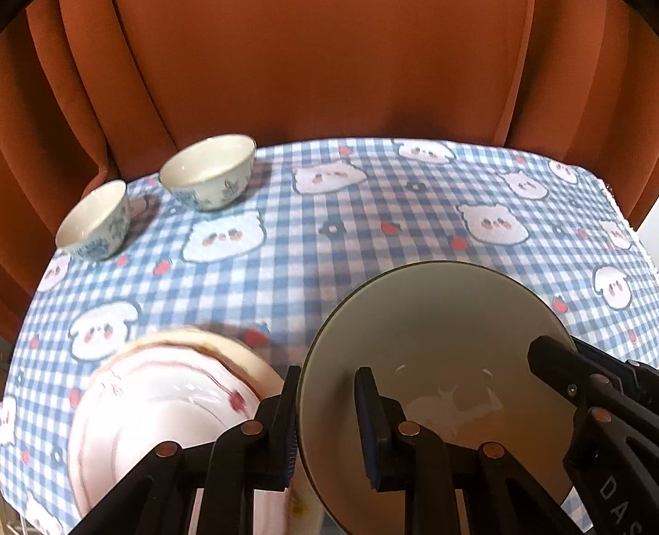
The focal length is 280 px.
Operator: is the camera less than 20 centimetres away from the spot at x=179, y=182
A. No B. Yes
Robot: A
Operator: What is the depth value of the spot at x=503, y=193?
A. 68.8 centimetres B. 19.3 centimetres C. 36.5 centimetres
Robot: C
Operator: If you measured from the camera, would the spot at x=151, y=406 or the spot at x=406, y=310 be closer?
A. the spot at x=151, y=406 B. the spot at x=406, y=310
Robot: B
Operator: How much farther from the camera is the spot at x=536, y=241 than the spot at x=187, y=402?
A. 14.0 centimetres B. 8.6 centimetres C. 22.8 centimetres D. 5.3 centimetres
Robot: A
Operator: Give me the depth of the spot at x=488, y=113.
A. 25.7 centimetres B. 39.1 centimetres C. 16.9 centimetres D. 59.4 centimetres
Robot: B
